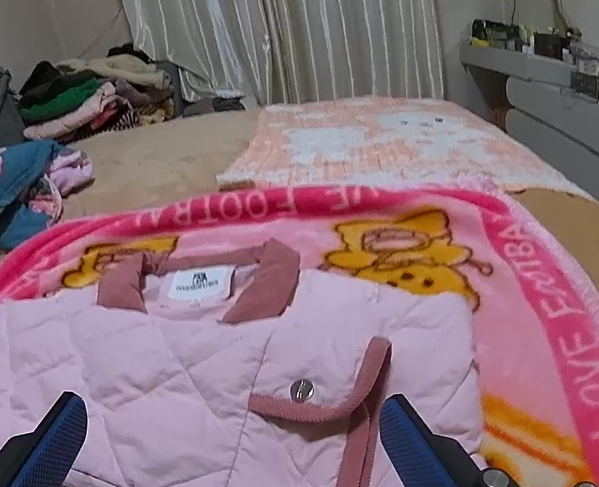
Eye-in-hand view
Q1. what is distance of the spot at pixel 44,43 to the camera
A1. 2112 mm

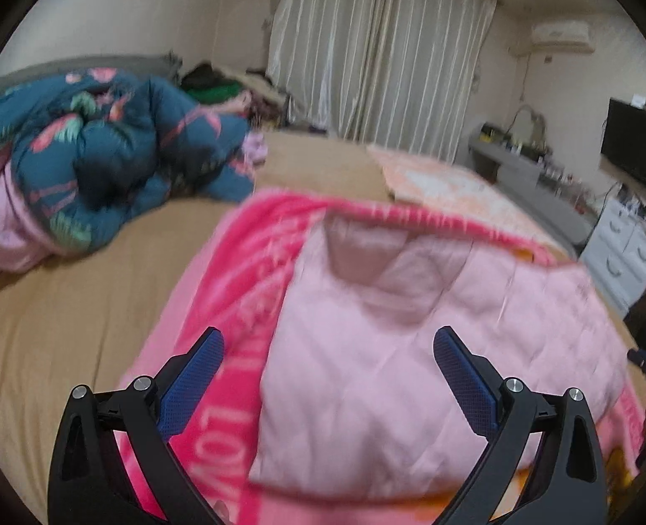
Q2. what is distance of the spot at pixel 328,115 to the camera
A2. 2319 mm

